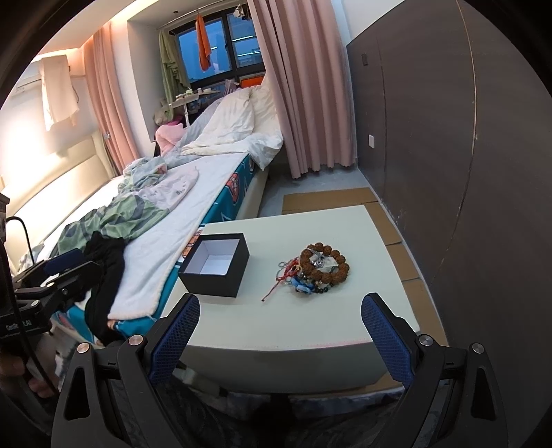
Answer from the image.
> distance camera the pale low table at (293,321)
12.0 in
> distance camera pixel (219,229)
21.6 in
> distance camera the bed at (166,221)
25.4 in
> distance camera the black box at (215,264)
17.2 in
> distance camera pixel (184,91)
73.3 in
